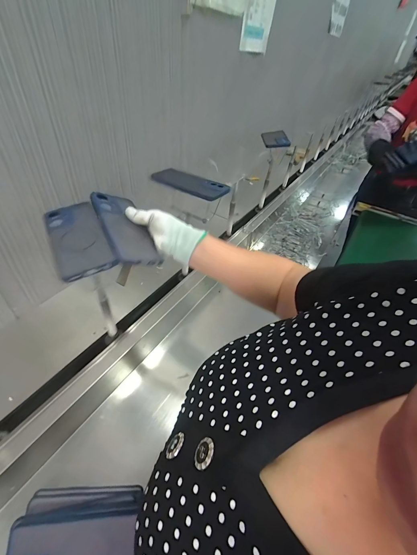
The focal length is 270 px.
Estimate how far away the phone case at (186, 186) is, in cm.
58.6
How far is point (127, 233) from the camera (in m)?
0.435
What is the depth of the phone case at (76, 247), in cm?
40.6
